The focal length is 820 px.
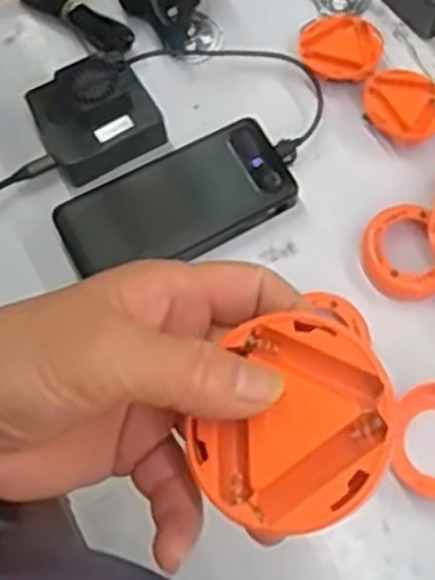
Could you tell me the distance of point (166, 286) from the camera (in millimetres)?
291

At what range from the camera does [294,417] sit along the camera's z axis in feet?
0.879

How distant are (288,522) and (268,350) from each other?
0.054m

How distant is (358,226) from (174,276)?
306 mm

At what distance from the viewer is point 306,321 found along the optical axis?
272 millimetres

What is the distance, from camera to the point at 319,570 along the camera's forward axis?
50.9 cm

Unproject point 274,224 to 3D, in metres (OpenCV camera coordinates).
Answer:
(0.041, -0.048, 0.591)

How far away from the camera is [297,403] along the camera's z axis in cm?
26.8

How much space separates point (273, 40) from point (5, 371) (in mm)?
450

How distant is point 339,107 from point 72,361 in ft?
1.336

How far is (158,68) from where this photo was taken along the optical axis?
24.19 inches

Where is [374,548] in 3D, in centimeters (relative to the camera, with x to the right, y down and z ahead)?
(9.6, 15.4, 51.1)

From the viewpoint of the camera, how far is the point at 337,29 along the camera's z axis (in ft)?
2.043

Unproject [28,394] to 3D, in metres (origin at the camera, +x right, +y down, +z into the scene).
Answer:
(-0.055, 0.030, 0.260)

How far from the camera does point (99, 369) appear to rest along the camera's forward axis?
0.823 ft

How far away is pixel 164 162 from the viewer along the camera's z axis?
0.587m
